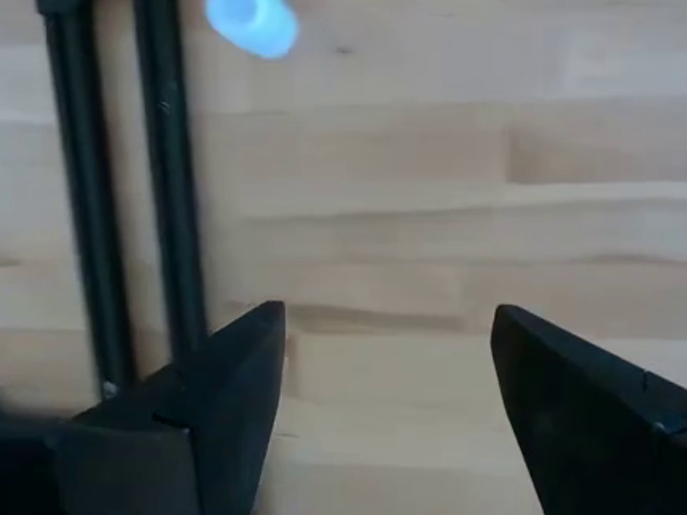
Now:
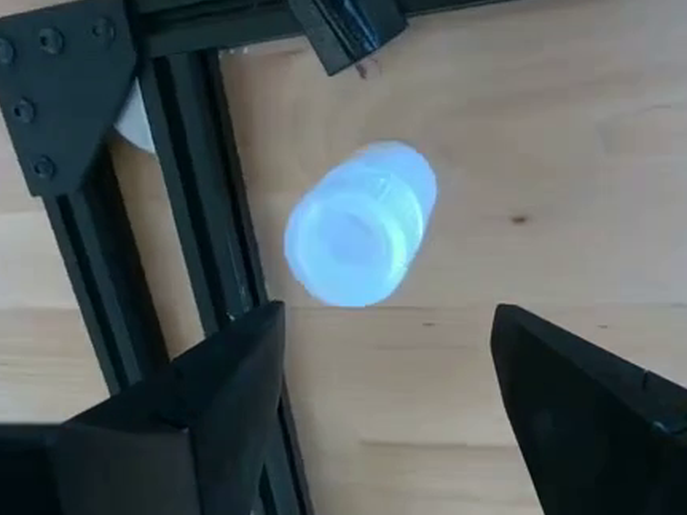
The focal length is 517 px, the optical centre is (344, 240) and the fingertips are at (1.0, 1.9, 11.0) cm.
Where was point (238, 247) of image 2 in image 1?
[174, 56]
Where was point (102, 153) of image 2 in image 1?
out of view
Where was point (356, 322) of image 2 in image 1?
[245, 124]
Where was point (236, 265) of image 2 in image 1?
[171, 68]
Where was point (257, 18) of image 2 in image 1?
out of view
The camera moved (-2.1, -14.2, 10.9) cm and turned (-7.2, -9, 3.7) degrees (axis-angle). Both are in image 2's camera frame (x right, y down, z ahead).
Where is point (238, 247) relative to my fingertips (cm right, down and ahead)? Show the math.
Same point in image 1: (174, 56)
Lens distortion: small
With the camera's turn undone = (174, 56) rotated by (7.2, 9, -3.7) degrees = (240, -3)
Shift in y = -3 - 247 = -250 px
Pixels from centre = -3 - 240 = -243 px
Depth = (focal length * move down - pixels from centre * move ahead) / shift = (517 * (-14.2) - (-243) * 10.9) / (-250) = (-7341.4 - (-2648.7)) / (-250) = -4692.7 / (-250) = 18.8 cm
Right of the camera = (x - centre x) * depth / focal length = (238 - 344) * 18.8 / 517 = -3.9 cm
Down from the camera = (y - centre y) * depth / focal length = (247 - 240) * 18.8 / 517 = 0.3 cm
From the fingertips = (right, down, depth) - fingertips = (-3.9, 0.3, 18.8) - (1.0, 1.9, 11.0) = (-4.9, -1.6, 7.8) cm
Would closing now pinch that exact spot? no
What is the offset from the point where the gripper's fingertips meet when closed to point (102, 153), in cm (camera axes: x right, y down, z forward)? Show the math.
Same point in image 1: out of view, so can't triangulate
Depth by eye: about 20.0 cm
Right of the camera = (x - centre x) * depth / focal length = (102 - 344) * 20.0 / 517 = -9.4 cm
Down from the camera = (y - centre y) * depth / focal length = (153 - 240) * 20.0 / 517 = -3.4 cm
From the fingertips = (right, down, depth) - fingertips = (-9.4, -3.4, 20.0) - (1.0, 1.9, 11.0) = (-10.4, -5.3, 9.0) cm
Would closing now pinch that exact spot? no
